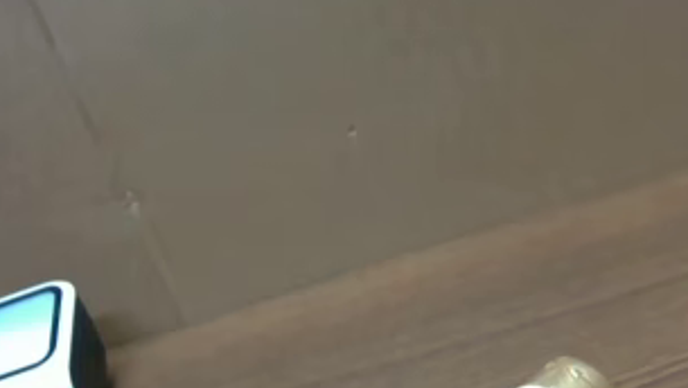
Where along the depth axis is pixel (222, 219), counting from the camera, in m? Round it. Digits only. 0.63
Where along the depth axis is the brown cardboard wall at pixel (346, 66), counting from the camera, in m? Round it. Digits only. 0.59
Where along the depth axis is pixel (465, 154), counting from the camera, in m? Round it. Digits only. 0.62
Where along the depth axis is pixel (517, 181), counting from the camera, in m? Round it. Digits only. 0.63
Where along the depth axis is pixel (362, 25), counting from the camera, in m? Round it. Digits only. 0.58
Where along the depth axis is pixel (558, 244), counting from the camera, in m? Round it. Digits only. 0.56
